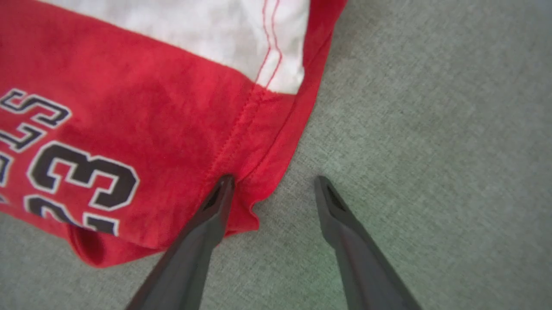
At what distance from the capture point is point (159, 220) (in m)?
0.092

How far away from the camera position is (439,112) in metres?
0.105

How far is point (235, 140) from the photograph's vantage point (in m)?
0.098

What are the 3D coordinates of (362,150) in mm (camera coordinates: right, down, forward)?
(42, -2, 104)

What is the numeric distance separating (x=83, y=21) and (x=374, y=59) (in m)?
0.136

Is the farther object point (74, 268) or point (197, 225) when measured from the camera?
point (74, 268)

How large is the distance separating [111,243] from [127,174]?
1.29 inches

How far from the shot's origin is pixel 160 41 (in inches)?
3.71

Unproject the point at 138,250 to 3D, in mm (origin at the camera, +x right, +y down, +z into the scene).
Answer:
(-62, 43, 95)

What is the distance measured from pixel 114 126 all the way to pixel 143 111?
1.3 cm

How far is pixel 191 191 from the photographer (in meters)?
0.098

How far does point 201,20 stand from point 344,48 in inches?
2.62

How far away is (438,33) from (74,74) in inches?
6.85

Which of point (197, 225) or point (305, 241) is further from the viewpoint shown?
point (305, 241)

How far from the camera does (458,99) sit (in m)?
0.106

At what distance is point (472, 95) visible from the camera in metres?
0.107

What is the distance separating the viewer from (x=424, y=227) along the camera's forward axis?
0.108m

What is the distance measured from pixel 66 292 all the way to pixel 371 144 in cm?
17.5

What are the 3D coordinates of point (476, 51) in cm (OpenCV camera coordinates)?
(10.6, -5.4, 10.6)

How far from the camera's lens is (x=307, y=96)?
0.100 m
